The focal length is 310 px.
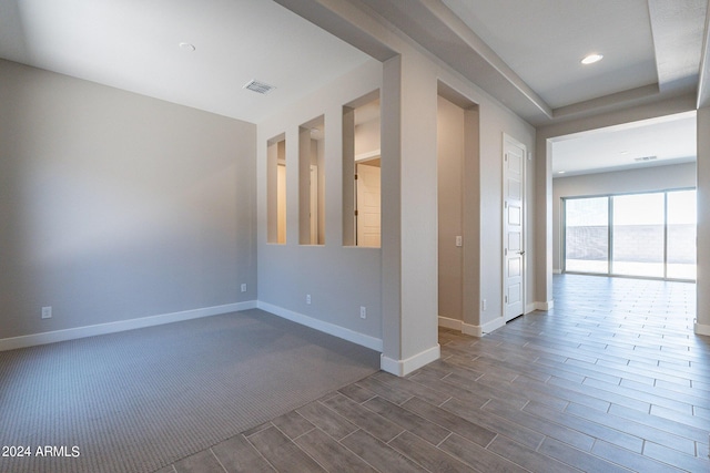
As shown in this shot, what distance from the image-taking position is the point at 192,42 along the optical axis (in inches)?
113

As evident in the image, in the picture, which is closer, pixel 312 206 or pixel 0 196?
pixel 0 196

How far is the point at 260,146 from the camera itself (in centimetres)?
499

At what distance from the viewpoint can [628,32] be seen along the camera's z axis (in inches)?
108

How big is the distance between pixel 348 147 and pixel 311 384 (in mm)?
2460

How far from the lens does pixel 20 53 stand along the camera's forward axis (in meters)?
3.08

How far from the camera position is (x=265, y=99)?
4137mm

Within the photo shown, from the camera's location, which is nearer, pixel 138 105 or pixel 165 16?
pixel 165 16

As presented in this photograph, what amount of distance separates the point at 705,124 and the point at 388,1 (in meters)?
4.15

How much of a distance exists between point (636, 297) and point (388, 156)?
6.19 meters

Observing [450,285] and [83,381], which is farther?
[450,285]

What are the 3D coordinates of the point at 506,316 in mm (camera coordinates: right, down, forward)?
(2006, 1058, 4102)

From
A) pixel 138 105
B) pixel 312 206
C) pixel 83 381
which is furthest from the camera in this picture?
pixel 312 206

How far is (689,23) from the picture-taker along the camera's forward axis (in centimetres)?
246

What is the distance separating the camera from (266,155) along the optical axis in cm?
488

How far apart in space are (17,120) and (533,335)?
615 cm

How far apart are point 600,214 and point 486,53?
28.1 ft

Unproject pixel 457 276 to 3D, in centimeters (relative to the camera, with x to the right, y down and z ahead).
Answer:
(128, 50, 386)

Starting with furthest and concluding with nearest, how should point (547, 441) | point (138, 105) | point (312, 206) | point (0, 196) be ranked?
point (312, 206) → point (138, 105) → point (0, 196) → point (547, 441)

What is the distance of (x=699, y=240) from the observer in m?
3.72

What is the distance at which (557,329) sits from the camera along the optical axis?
3.86 metres

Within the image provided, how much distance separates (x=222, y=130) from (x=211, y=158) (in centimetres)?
49

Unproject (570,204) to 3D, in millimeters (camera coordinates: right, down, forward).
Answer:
(6714, -1001, 9633)
